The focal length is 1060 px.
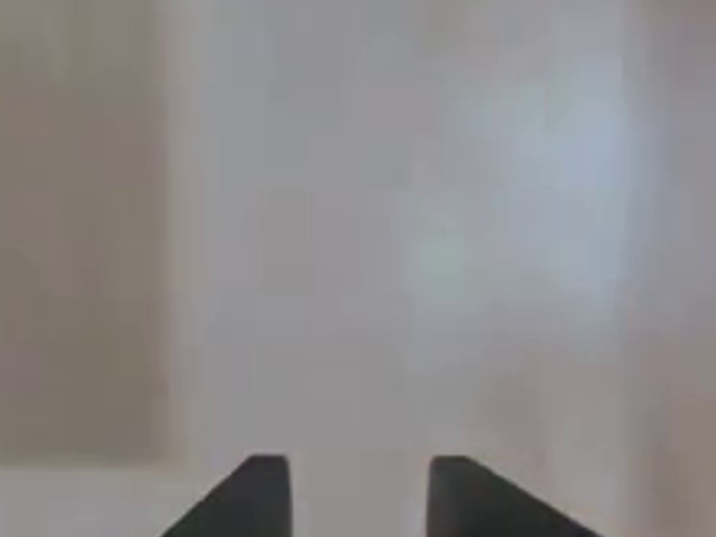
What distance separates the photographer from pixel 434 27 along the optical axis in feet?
0.662

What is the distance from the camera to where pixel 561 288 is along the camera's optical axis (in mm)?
205

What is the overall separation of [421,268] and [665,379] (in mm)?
51

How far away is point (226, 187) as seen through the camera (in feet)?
0.657

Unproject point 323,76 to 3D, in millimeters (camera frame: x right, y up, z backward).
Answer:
(-7, 36, -201)

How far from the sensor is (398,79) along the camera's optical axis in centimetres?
20.2

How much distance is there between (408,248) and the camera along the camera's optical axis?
0.203 m

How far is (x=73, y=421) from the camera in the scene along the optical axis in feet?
0.655

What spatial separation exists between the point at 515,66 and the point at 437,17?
17mm

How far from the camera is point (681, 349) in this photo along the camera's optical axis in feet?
0.679

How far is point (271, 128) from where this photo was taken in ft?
0.657

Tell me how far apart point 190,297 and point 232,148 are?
0.097 feet

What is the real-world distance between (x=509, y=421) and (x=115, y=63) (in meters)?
0.101

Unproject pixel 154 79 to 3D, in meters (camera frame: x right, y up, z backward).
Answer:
(-0.039, 0.036, -0.199)

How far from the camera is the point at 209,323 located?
20.1cm

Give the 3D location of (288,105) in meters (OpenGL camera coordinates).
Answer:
(-0.014, 0.030, -0.200)

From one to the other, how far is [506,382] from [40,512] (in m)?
0.093
